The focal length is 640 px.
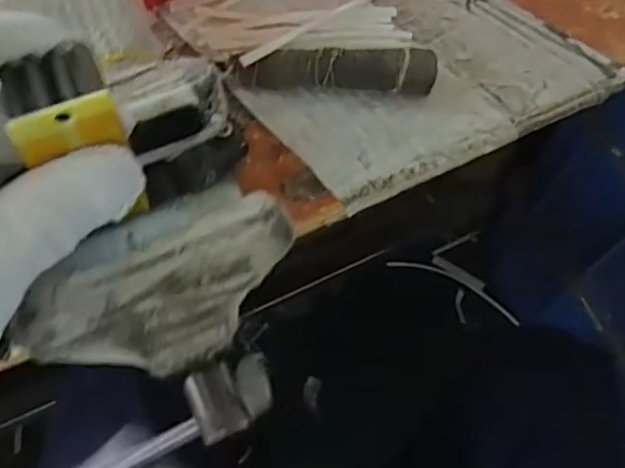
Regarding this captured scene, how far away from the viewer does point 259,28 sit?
0.439 meters

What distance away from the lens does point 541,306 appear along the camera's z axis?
1047mm

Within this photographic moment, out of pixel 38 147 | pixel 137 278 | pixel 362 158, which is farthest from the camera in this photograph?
pixel 362 158

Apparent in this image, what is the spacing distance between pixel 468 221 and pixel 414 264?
140 mm

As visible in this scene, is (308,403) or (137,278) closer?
(137,278)

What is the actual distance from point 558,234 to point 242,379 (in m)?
0.811

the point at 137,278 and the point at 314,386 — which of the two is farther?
the point at 314,386

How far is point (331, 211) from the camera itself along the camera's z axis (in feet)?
1.271

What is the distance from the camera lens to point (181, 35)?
432mm

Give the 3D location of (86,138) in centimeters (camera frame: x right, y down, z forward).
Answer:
(-7.1, -3.0, 19.6)

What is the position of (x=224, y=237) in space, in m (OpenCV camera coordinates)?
(-0.033, 0.001, 0.238)

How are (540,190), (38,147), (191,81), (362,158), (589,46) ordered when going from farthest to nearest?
(540,190), (589,46), (362,158), (191,81), (38,147)

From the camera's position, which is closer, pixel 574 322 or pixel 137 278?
pixel 137 278

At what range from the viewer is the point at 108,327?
0.229 metres

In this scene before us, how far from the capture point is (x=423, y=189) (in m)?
1.230

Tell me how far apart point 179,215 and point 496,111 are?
10.08 inches

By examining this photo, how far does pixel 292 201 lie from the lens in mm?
385

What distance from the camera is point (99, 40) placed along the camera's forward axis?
0.288 meters

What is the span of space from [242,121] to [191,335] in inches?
7.84

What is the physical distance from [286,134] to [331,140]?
0.029 meters

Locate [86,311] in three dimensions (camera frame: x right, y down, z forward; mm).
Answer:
(-81, 28, 227)

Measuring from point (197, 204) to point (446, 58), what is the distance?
10.30 inches

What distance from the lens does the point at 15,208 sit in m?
0.186
